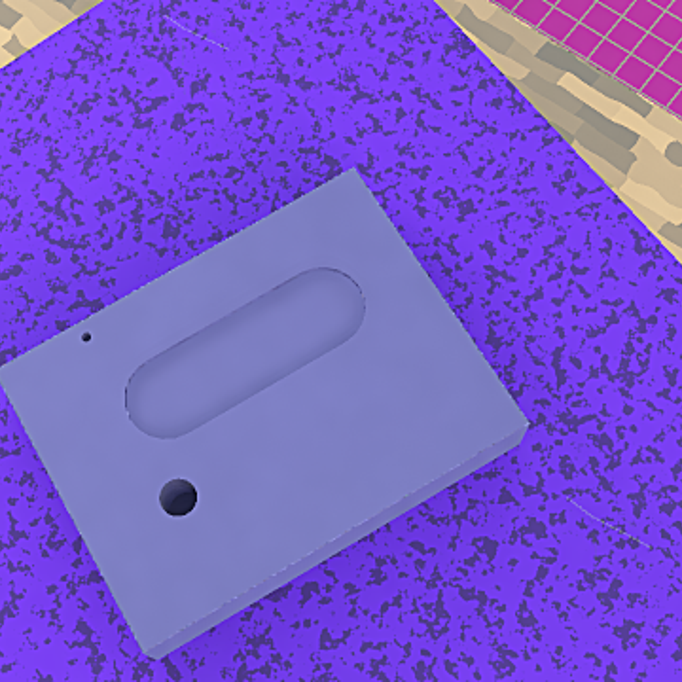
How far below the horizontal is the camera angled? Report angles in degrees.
72
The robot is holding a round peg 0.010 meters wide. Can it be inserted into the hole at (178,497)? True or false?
true
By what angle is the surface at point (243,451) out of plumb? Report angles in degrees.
90
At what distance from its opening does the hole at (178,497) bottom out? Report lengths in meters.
0.028
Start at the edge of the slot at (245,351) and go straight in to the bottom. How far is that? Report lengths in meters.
0.003
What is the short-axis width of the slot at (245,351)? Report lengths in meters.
0.037
